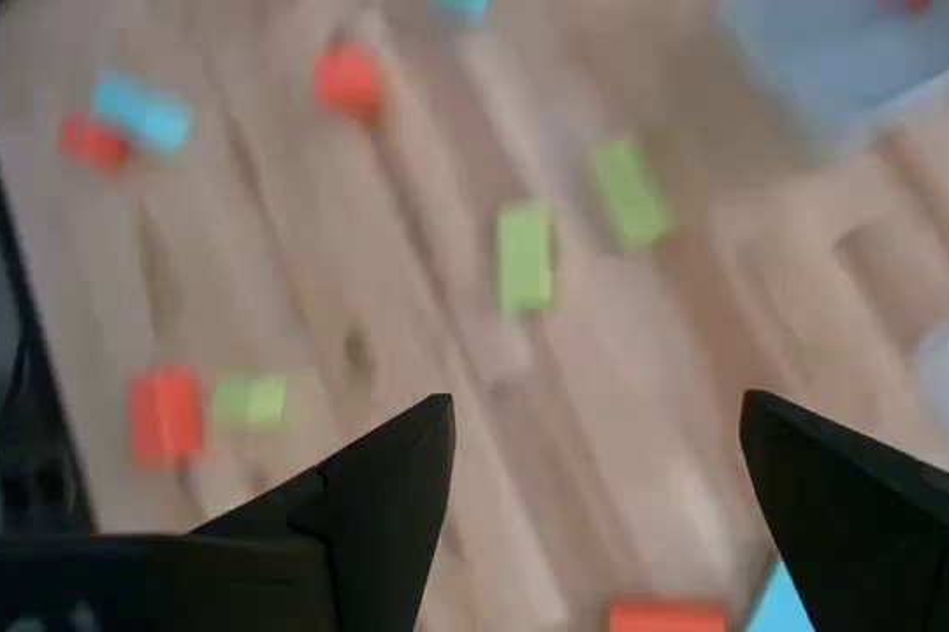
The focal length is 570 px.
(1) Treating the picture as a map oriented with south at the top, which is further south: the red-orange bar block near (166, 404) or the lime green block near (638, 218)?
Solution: the lime green block
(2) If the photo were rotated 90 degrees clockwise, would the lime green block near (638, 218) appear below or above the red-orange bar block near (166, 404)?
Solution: below
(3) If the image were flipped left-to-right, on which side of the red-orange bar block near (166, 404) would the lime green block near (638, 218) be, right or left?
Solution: left
